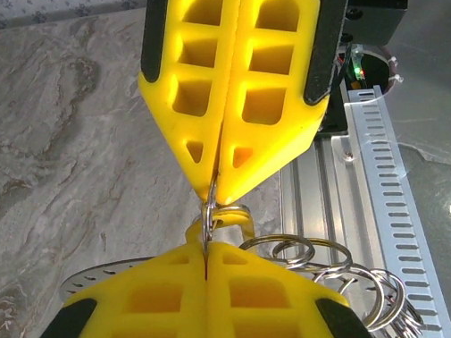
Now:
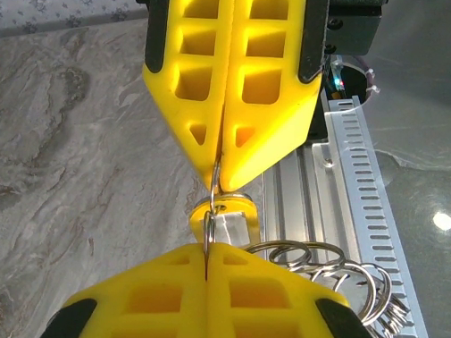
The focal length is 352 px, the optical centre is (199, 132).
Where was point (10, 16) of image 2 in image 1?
[19, 5]
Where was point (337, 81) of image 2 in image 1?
[357, 70]
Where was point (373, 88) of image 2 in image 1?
[396, 77]
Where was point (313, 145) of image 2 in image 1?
[333, 137]
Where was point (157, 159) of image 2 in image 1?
[170, 152]
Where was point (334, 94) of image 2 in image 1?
[354, 83]
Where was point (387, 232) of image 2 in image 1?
[411, 231]
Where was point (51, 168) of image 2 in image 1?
[62, 161]
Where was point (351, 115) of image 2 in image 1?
[372, 106]
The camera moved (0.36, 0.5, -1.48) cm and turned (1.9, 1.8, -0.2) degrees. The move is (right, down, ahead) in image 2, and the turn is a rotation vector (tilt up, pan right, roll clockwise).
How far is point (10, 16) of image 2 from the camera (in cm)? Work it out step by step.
Match in image 1: (19, 5)
Lens distortion: small
Without the rotation = (19, 5) rotated by (-1.9, -1.8, 0.2) degrees = (7, 15)
Disparity in x = 7 - 10 = -3 px, too small to triangulate
Depth ≈ 81.9 cm
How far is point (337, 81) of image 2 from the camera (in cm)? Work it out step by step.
Match in image 1: (357, 70)
Lens distortion: small
Without the rotation = (357, 70) rotated by (-1.9, -1.8, 0.2) degrees = (343, 83)
Disparity in x = 343 - 337 = 6 px, too small to triangulate
Depth ≈ 49.5 cm
